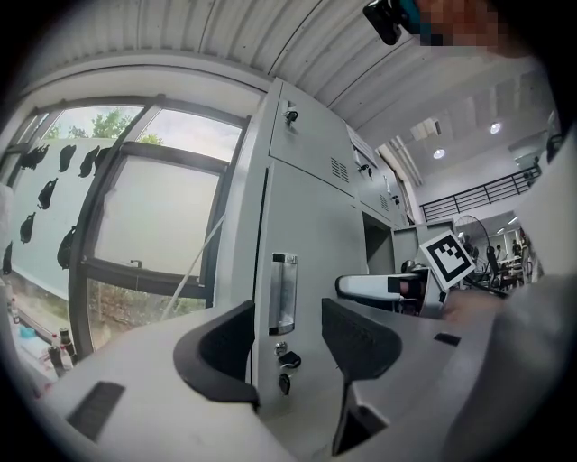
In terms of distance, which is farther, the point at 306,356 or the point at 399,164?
the point at 399,164

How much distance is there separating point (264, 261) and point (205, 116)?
154.0 cm

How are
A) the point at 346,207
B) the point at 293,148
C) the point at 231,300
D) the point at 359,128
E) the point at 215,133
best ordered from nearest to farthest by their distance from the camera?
the point at 231,300, the point at 293,148, the point at 346,207, the point at 215,133, the point at 359,128

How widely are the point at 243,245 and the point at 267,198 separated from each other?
8.4 cm

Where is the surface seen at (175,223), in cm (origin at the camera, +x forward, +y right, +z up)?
(66.9, -65.9, 5.0)

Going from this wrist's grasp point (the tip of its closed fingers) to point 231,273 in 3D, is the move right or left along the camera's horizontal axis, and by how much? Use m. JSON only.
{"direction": "left", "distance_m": 0.079}

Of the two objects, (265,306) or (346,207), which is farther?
(346,207)

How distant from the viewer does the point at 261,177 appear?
21.4 centimetres

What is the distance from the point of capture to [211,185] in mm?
834

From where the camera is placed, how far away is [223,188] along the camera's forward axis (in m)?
0.868

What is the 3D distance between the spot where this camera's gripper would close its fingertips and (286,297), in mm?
88

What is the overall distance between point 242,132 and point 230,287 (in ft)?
4.454

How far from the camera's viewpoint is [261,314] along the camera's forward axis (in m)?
0.163

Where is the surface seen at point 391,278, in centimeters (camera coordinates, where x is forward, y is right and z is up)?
(13.3, 12.3, -5.5)

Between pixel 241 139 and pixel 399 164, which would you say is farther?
pixel 399 164

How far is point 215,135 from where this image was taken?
3.101ft

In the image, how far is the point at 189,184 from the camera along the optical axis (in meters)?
0.759

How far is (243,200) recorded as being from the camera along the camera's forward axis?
0.624ft

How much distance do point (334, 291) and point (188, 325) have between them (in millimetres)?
245

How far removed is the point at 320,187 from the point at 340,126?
402 mm

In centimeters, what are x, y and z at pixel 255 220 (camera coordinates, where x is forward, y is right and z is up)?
(19.2, -4.6, 1.6)

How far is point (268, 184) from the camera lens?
0.720ft

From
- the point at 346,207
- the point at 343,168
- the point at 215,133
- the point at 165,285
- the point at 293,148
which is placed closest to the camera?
the point at 293,148

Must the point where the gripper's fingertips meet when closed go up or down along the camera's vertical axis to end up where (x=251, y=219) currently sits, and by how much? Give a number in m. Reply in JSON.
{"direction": "up", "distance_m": 0.071}

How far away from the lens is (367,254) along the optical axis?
0.567m

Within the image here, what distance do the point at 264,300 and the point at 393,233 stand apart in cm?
56.6

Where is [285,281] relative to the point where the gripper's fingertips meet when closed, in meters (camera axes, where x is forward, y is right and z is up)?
(0.083, -0.011, -0.019)
